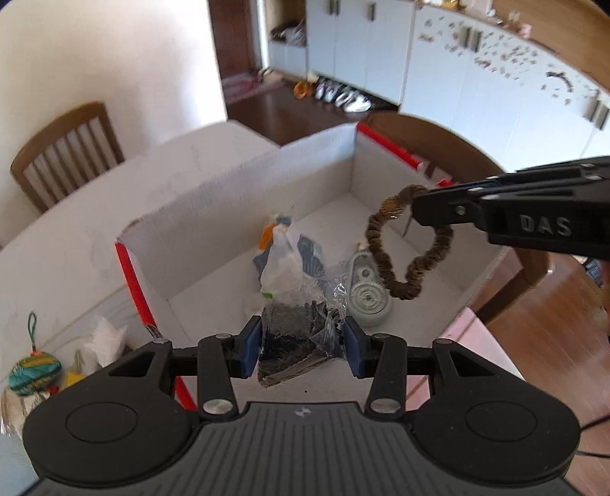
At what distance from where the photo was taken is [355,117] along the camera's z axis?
202.0 cm

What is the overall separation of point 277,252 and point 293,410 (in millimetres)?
167

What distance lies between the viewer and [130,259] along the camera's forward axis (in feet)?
0.68

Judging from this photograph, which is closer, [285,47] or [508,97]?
[508,97]

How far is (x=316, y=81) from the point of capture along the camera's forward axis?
2.25 metres

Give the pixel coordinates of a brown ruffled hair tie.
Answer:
[410, 244]

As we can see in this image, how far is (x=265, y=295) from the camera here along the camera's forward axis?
229 mm

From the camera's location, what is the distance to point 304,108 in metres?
2.13

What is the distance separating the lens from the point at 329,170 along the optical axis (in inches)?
13.06

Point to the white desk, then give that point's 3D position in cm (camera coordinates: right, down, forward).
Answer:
[61,244], at (-40.3, -1.7, 35.1)

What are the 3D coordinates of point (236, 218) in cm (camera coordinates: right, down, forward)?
(-6.9, -3.8, 29.0)

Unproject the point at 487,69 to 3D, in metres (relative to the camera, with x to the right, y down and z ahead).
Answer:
(1.038, -1.040, 1.090)

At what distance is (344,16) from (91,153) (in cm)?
191.4

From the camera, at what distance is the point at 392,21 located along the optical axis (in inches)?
52.15

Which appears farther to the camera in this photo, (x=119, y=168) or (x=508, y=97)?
(x=508, y=97)

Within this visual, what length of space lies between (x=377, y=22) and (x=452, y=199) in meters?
2.07

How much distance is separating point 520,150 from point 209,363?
1.86m

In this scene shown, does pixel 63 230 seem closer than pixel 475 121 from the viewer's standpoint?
Yes

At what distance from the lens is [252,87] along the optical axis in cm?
239.4
